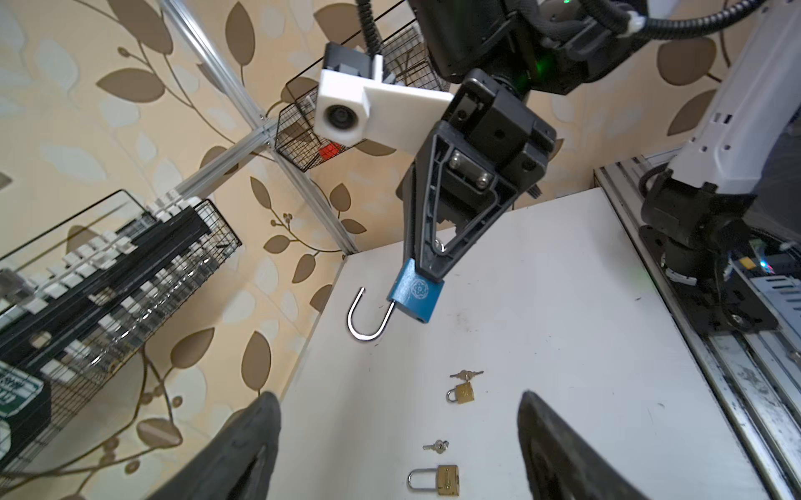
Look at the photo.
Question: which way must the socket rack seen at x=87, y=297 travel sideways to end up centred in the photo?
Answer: right

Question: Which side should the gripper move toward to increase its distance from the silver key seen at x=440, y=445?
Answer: left

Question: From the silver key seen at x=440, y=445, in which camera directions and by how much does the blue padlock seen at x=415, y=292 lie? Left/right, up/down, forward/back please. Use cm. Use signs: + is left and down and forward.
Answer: 5.1, -24.3, -26.0

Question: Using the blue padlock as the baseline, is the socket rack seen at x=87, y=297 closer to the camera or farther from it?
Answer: farther

